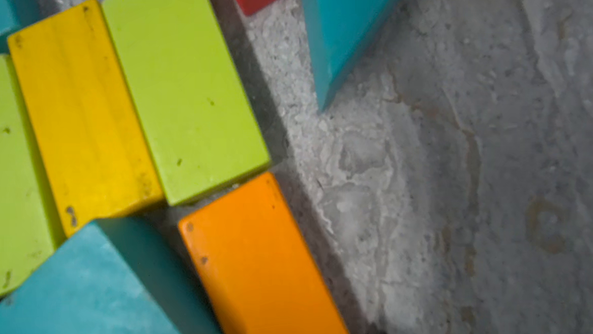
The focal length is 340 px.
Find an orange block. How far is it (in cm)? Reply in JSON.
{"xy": [268, 300], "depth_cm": 8.5}
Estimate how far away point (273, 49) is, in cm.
10.4
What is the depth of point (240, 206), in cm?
8.7
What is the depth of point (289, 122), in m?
0.102
